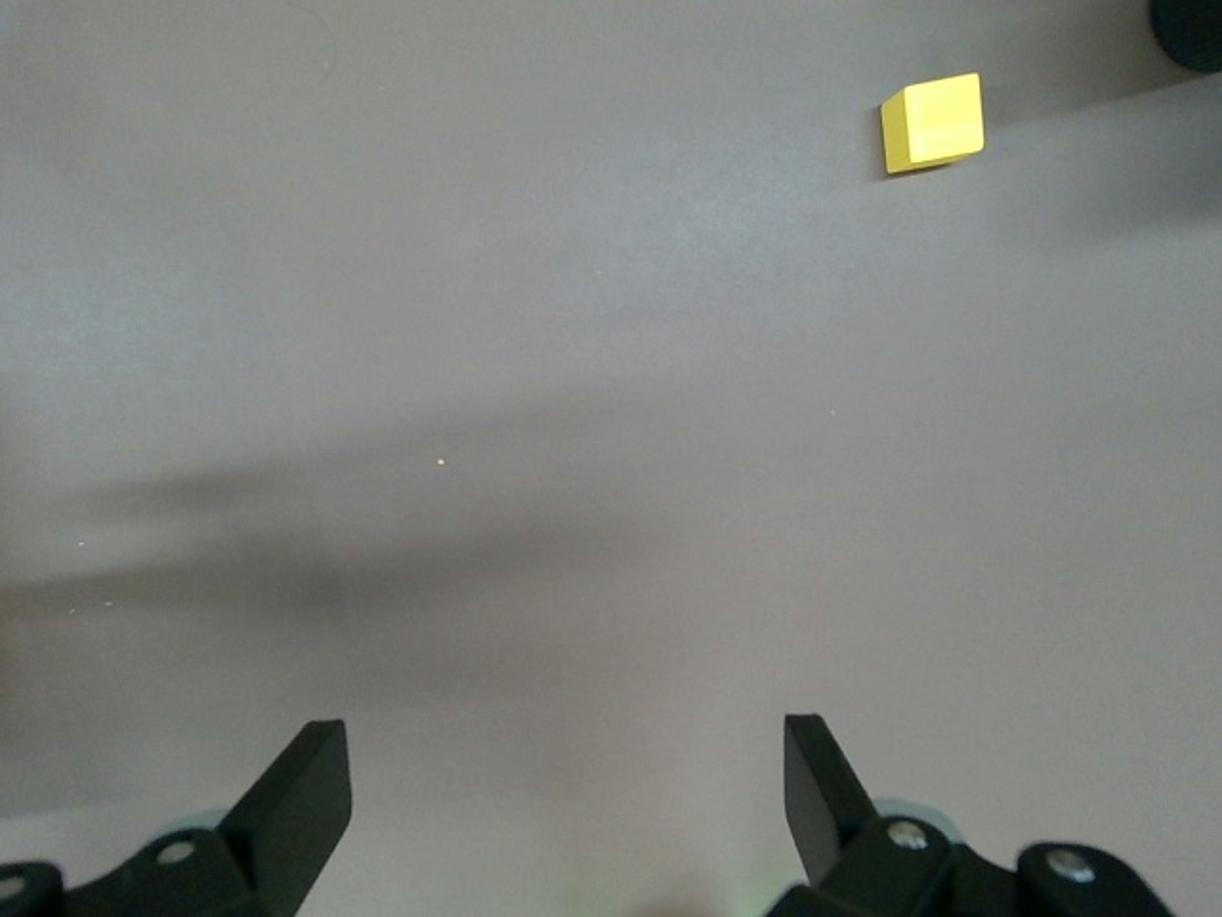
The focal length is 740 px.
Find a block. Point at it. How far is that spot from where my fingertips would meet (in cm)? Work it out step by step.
Where the fingertips would meet: at (567, 730), depth ≈ 16.4 cm
Block: at (934, 119), depth ≈ 49.1 cm
Ahead = object depth - fingertip depth = 49.1 - 16.4 = 32.7 cm
Right of the fingertips ≈ 22.4 cm
Down from the fingertips ≈ -28.9 cm
Distance = √(ahead² + right² + down²) = √(32.7² + 22.4² + (-28.9)²) = 49.1 cm
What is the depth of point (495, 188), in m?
0.547
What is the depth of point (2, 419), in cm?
58.8
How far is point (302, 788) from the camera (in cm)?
12.7
